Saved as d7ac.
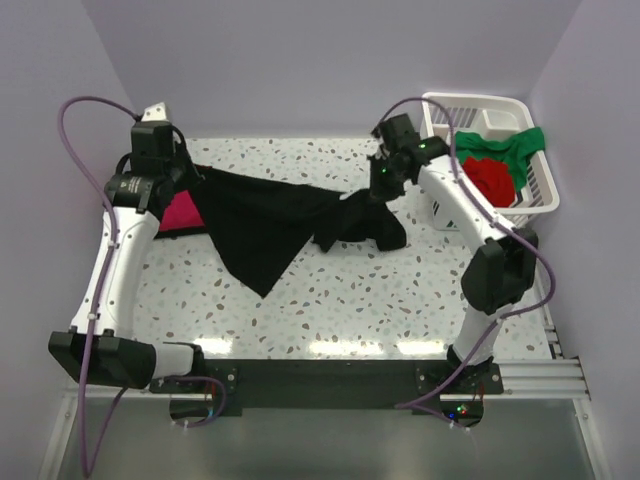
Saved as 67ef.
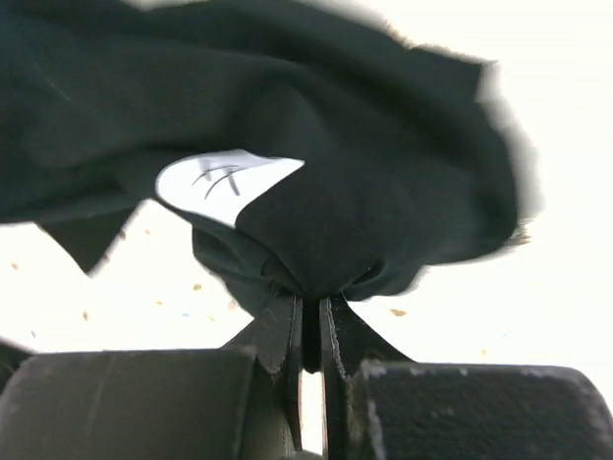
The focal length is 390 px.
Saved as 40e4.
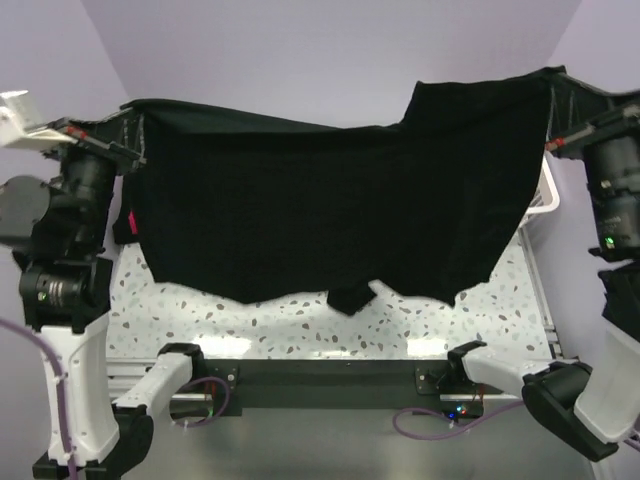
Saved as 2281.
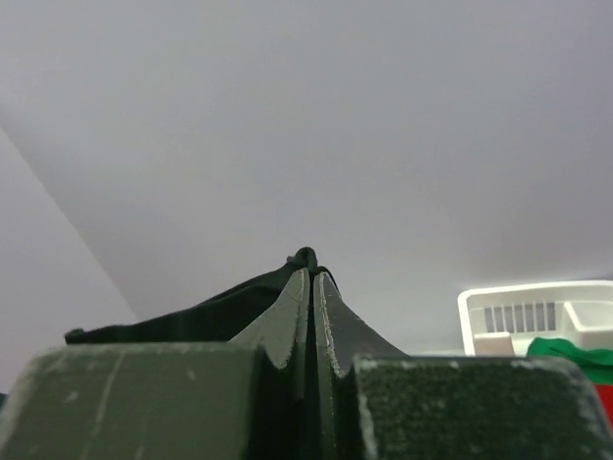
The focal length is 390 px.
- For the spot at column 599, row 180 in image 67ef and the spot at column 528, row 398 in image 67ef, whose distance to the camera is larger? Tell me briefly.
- Looks like the spot at column 599, row 180 in image 67ef.
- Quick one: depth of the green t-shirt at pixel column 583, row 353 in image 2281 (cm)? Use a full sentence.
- The green t-shirt at pixel column 583, row 353 in image 2281 sits about 70.6 cm away.
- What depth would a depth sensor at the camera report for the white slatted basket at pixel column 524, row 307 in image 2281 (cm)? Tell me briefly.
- Depth: 79.7 cm.
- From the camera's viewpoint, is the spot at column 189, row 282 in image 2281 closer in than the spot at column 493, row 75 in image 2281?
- no
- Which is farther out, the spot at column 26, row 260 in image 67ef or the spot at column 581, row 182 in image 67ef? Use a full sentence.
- The more distant is the spot at column 26, row 260 in image 67ef.
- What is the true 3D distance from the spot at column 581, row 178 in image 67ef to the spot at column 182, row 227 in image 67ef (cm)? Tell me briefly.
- Close to 33.2 cm.
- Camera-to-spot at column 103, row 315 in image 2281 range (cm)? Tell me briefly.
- Depth: 103.3 cm.
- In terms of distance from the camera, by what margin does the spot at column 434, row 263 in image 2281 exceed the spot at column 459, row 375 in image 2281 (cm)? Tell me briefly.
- Around 77.3 cm deeper.
